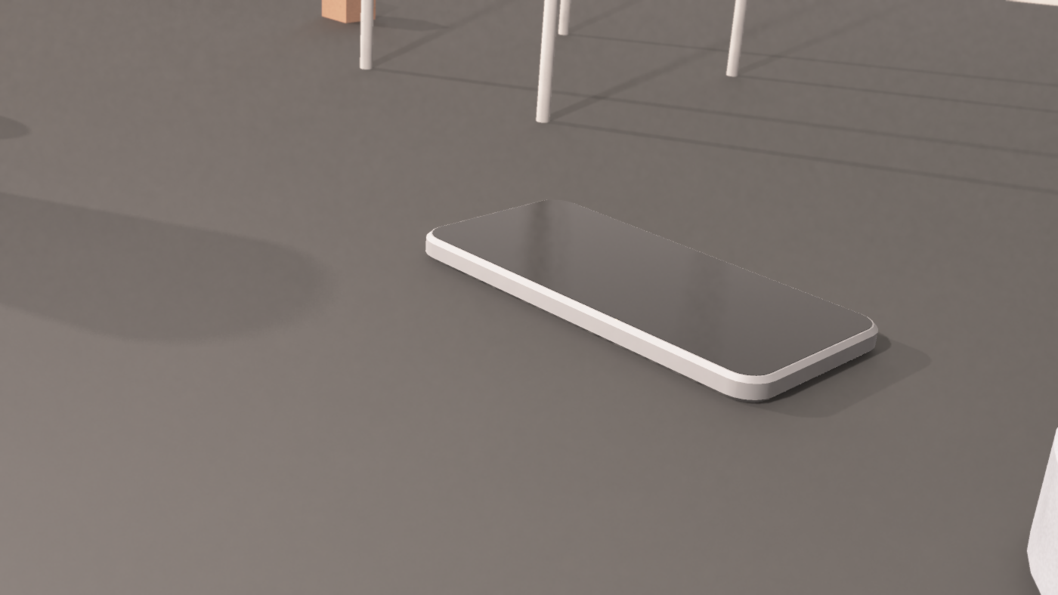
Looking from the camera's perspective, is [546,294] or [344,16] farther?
[344,16]

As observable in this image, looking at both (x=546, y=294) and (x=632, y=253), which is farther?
(x=632, y=253)

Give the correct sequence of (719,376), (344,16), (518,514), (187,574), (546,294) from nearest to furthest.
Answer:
1. (187,574)
2. (518,514)
3. (719,376)
4. (546,294)
5. (344,16)

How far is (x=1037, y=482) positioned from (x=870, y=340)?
0.08m

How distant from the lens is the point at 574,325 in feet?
1.33

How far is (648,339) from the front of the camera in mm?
382

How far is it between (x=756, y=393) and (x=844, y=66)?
1.513 feet

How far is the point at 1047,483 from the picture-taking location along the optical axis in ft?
0.94

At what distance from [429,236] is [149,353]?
0.11m

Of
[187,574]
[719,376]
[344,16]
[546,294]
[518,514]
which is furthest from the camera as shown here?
[344,16]

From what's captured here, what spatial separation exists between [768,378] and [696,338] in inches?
1.11

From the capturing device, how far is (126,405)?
340mm

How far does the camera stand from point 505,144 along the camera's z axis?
0.58 metres

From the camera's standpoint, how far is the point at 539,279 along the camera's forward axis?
1.366ft

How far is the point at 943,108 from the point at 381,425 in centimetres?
46.2

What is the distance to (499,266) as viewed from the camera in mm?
424

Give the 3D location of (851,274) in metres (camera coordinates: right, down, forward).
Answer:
(0.113, -0.008, 0.462)

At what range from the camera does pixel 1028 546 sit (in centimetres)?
29.7

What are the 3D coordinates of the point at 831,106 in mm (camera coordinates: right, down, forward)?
(158, -99, 684)

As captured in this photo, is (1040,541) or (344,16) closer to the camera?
(1040,541)

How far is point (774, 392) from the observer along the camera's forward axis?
36.6cm

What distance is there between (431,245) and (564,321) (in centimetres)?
6.3

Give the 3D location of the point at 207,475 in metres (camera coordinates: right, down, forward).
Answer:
(-0.076, 0.042, 0.311)
